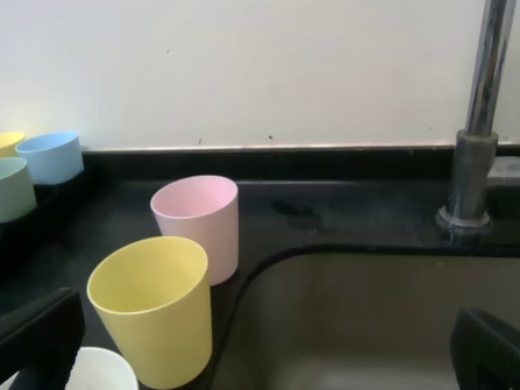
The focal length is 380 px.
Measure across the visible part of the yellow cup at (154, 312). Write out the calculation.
Physical span ≈ 6.5 cm
Endpoints: (100, 316), (210, 309)
Span in the image = √((210 - 100)² + (316 - 309)²) = 110 px
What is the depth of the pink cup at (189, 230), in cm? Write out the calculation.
Physical span ≈ 6.5 cm
Endpoints: (161, 230), (237, 230)
Span in the image = 237 - 161 = 76 px
Distance from the camera = focal length · physical span / span in the image = 380 · 6.5 / 76 = 32.5 cm
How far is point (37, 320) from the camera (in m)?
0.08
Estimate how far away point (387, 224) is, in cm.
39.7
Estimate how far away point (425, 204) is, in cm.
42.2
